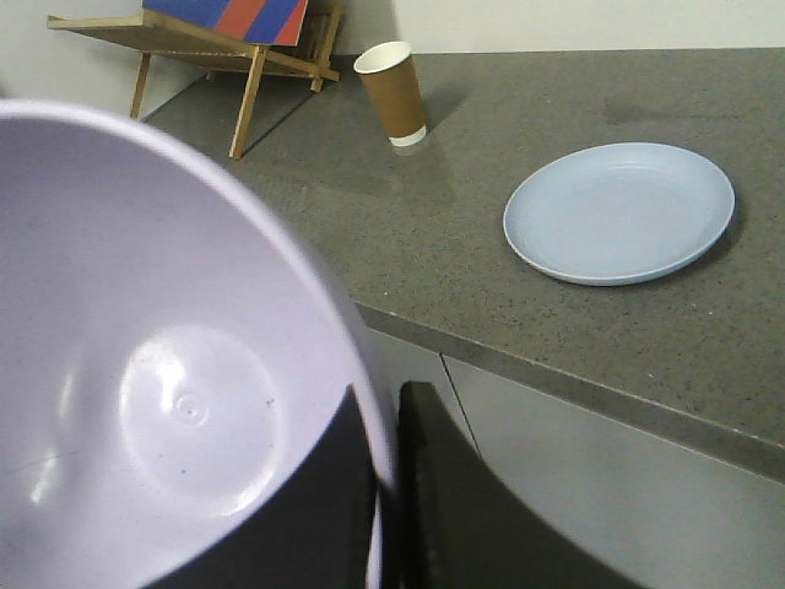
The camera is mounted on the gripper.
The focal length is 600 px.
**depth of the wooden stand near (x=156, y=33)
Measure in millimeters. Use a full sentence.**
Seen from the camera, the wooden stand near (x=156, y=33) lies at a depth of 1012 mm.

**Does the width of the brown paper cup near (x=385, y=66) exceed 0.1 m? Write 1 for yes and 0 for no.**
0

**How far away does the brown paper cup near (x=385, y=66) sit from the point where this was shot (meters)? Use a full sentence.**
In camera coordinates, the brown paper cup near (x=385, y=66) has a depth of 0.916 m.

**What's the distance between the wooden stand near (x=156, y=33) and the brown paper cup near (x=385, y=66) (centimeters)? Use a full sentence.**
The distance from the wooden stand near (x=156, y=33) to the brown paper cup near (x=385, y=66) is 40.4 cm.

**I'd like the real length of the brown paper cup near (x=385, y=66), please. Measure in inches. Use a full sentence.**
The true length of the brown paper cup near (x=385, y=66), not its pixel size, is 6.0 in.

